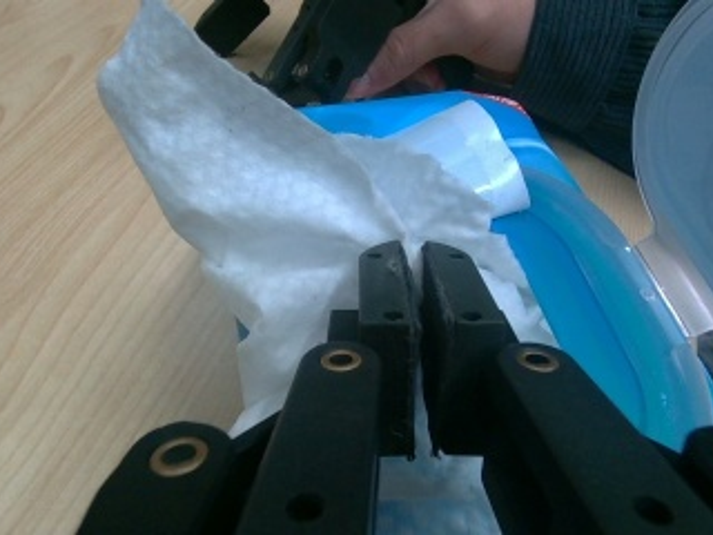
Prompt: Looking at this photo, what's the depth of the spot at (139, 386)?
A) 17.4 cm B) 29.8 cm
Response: A)

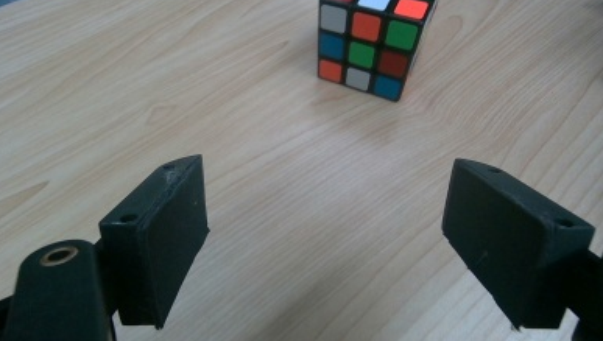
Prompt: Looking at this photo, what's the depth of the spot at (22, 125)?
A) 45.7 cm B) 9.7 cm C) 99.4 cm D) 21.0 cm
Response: D)

